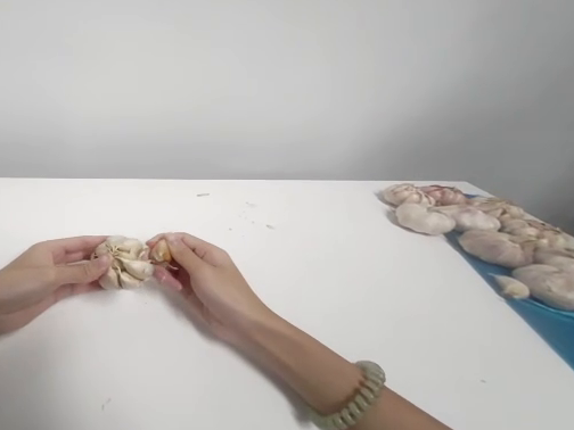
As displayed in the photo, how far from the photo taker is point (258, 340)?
0.320 meters

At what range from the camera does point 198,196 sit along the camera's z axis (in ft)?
1.726

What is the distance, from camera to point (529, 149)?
1.534 m

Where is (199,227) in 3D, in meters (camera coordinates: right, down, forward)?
(-0.101, 0.025, 0.477)

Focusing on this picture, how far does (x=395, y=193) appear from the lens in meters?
0.655

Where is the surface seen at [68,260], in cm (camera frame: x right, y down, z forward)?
(-18.5, 6.5, 30.5)

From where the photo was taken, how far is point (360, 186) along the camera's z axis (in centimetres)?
70.0

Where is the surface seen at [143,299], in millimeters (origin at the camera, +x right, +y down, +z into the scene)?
(-130, 113, 361)

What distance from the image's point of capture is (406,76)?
112.2cm

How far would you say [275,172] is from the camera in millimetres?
898

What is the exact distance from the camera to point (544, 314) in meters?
0.553

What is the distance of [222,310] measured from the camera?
0.319m
